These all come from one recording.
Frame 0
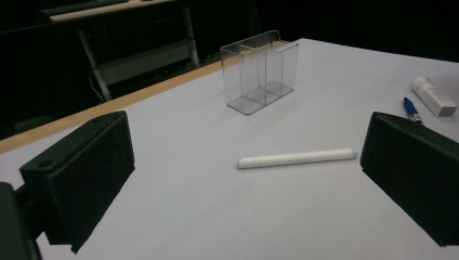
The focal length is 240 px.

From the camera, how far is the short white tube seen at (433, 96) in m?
0.342 meters
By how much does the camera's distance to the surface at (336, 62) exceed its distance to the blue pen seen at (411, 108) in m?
0.197 meters
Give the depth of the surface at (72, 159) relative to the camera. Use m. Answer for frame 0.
0.061 meters
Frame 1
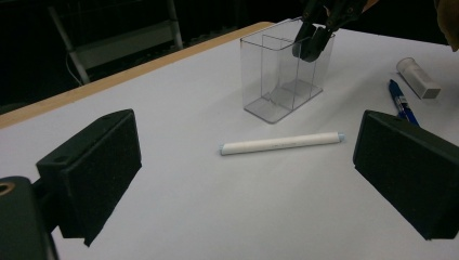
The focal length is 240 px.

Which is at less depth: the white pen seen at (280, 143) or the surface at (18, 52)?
The white pen seen at (280, 143)
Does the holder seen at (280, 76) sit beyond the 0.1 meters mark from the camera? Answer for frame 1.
Yes
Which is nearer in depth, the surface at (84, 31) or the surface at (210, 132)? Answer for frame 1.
The surface at (210, 132)
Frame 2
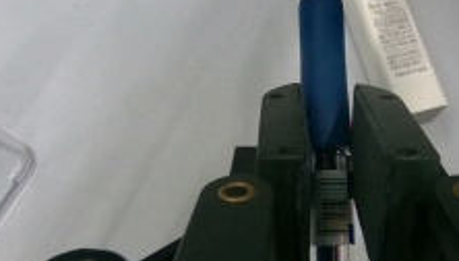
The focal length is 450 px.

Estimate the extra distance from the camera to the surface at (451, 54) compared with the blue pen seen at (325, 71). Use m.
0.081 meters
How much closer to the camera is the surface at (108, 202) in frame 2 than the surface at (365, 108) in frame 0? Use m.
0.205 meters
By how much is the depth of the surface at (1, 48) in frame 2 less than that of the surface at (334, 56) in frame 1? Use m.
0.274 meters
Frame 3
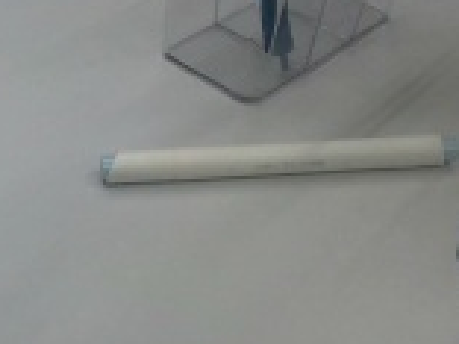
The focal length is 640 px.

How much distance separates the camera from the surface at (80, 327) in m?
0.200 meters
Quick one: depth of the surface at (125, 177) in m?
0.246 meters
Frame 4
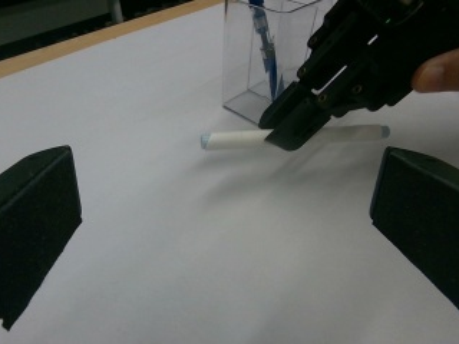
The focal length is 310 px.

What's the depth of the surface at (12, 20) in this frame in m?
1.405 meters
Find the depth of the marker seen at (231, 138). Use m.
0.227 meters
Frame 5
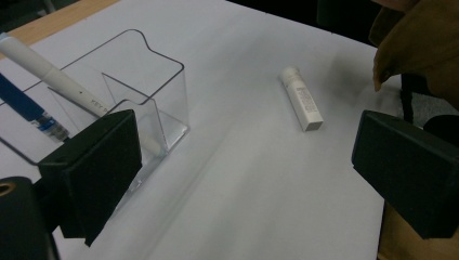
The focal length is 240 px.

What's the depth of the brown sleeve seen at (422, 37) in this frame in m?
0.224 meters
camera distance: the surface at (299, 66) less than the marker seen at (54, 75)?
No
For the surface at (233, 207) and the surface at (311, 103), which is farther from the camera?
The surface at (311, 103)
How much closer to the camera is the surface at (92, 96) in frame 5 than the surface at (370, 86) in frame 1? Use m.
0.191 meters
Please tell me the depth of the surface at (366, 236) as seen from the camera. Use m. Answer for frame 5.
0.206 meters
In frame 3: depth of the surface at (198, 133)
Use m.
0.279 meters
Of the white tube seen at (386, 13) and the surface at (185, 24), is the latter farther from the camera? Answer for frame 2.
Yes
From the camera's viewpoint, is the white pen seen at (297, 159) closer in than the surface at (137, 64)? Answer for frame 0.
Yes
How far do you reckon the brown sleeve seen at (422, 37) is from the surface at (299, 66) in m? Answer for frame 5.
0.148 meters
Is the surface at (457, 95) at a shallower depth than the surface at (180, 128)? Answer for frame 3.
No
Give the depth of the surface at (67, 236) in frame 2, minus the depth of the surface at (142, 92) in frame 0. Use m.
-0.383 meters
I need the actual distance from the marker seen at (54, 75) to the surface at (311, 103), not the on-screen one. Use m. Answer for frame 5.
0.243 meters
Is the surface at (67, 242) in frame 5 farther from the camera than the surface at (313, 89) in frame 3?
No
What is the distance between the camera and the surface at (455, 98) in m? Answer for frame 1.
0.329 meters
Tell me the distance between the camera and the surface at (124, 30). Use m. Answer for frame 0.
1.931 meters
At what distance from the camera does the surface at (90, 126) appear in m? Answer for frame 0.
0.076 meters
